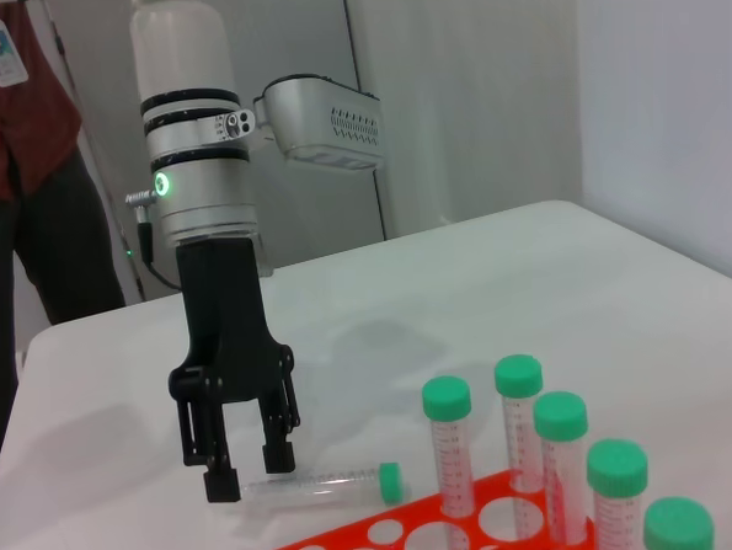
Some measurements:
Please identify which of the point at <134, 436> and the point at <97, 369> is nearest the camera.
The point at <134, 436>.
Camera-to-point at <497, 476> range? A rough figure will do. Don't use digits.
Thirty-seven centimetres.
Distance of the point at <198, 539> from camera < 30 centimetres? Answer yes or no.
No.
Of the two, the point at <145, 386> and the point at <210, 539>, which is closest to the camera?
The point at <210, 539>.
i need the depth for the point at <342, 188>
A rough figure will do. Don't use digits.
One hundred ninety centimetres.
